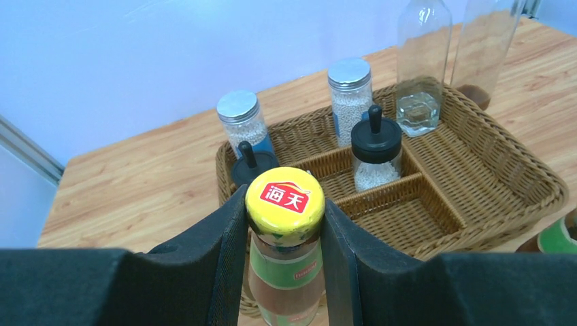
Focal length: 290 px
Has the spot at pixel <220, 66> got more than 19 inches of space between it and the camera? yes
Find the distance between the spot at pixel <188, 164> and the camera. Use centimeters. about 57.6 centimeters
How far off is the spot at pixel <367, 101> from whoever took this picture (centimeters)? about 41.0 centimeters
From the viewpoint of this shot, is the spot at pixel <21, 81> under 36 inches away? yes
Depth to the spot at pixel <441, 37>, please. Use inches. about 14.4 inches
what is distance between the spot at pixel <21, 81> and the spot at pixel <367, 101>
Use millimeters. about 632 millimeters
